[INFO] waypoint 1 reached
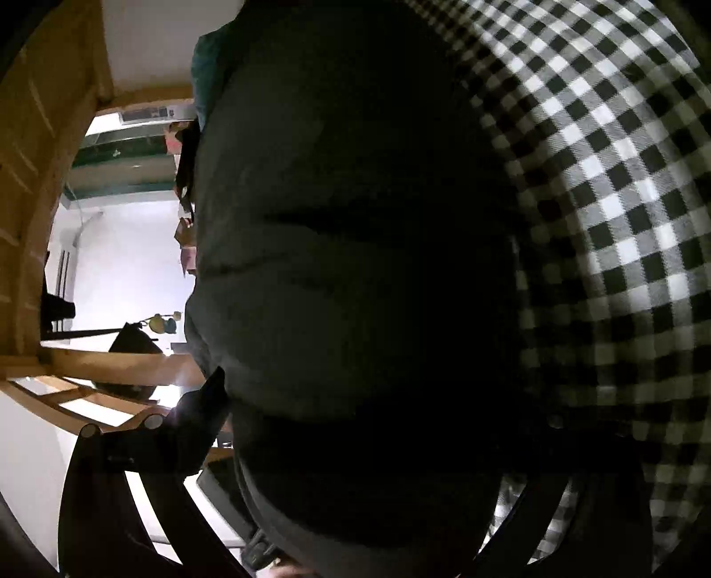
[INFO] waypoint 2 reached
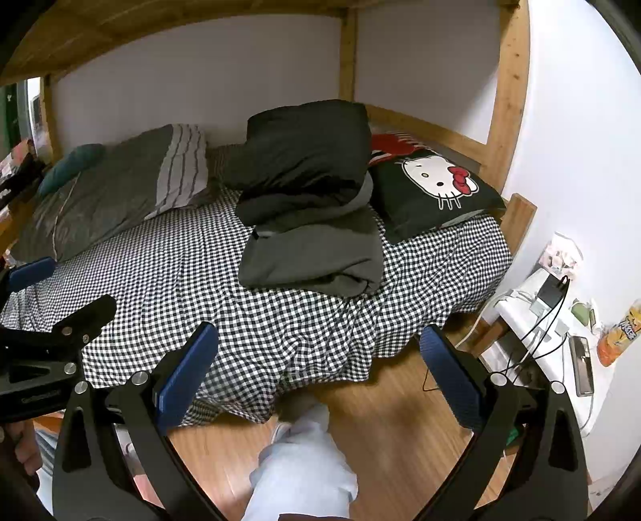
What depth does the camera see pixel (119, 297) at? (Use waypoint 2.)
approximately 0.47 metres
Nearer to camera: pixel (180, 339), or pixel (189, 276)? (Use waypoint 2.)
pixel (180, 339)
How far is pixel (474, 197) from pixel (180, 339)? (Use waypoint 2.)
approximately 0.86 metres
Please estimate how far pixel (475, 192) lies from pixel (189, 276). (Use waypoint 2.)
approximately 0.84 metres
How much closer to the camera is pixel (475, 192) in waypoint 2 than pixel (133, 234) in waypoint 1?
0.98 metres
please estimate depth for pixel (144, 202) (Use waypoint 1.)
approximately 1.62 metres
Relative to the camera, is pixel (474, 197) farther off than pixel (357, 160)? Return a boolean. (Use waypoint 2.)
true
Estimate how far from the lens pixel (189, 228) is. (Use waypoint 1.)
approximately 1.49 metres
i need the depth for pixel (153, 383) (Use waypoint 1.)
approximately 0.55 metres
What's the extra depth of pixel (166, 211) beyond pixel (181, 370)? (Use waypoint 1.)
approximately 1.11 metres
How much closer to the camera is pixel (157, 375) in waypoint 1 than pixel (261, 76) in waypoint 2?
0.51 metres
